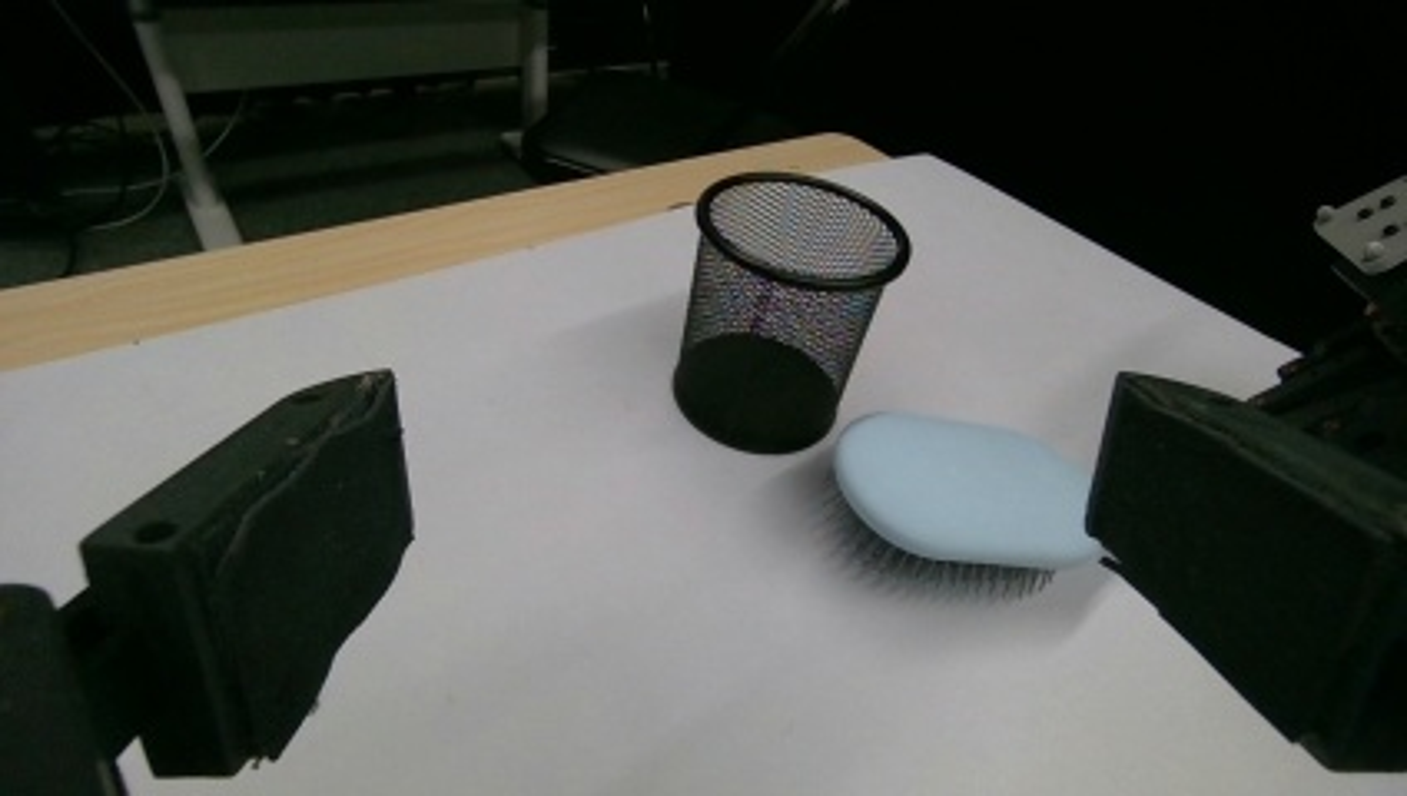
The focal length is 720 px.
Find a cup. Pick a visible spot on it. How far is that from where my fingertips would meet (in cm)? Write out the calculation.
Where the fingertips would meet: at (767, 410), depth ≈ 11.2 cm
Cup: at (804, 247), depth ≈ 33.8 cm
Forward = object depth − fingertip depth = 33.8 − 11.2 = 22.6 cm
Right of the fingertips ≈ 3.8 cm
Down from the fingertips ≈ -7.3 cm
Distance = √(forward² + right² + down²) = √(22.6² + 3.8² + (-7.3)²) = 24.1 cm
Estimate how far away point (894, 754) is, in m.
0.24
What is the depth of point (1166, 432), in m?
0.08
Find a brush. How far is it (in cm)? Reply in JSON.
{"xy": [960, 505], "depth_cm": 27.2}
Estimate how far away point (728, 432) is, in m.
0.33
